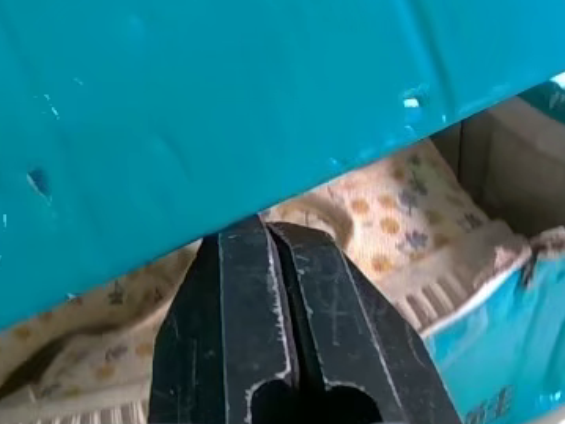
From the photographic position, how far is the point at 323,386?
0.204 ft

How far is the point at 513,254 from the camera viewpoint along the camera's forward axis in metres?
0.128

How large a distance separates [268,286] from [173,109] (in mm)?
27

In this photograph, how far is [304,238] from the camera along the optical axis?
0.296 ft

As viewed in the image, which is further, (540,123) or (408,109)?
(540,123)

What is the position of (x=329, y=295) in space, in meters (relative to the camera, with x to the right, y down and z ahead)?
(0.006, 0.010, 0.075)

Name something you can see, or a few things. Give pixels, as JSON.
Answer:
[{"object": "cream shoes", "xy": [394, 218]}]

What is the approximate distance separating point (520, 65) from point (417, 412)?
5.6 centimetres

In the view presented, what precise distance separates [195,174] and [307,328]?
2.7 cm

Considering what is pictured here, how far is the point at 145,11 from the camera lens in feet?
0.264

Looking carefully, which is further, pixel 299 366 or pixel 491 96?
pixel 491 96

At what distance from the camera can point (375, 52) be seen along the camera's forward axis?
0.088m

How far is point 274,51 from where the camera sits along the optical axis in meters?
0.085

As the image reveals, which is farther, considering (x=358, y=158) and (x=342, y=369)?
(x=358, y=158)

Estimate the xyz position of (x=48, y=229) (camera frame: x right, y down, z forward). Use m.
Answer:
(-0.031, 0.002, 0.080)

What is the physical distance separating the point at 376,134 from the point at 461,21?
0.066 feet

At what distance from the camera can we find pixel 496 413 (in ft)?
0.595

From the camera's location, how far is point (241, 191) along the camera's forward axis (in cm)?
8.5
